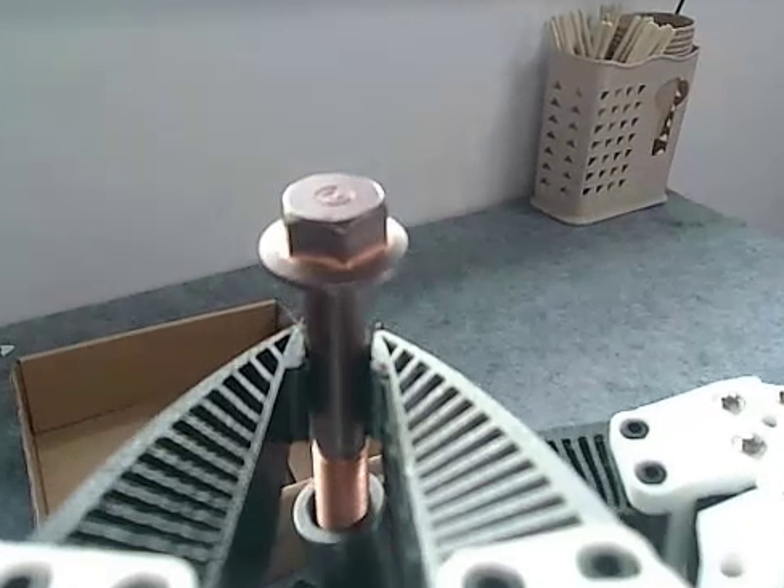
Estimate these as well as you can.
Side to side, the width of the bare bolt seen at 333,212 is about 1.4 cm.
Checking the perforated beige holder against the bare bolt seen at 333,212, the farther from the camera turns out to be the perforated beige holder.
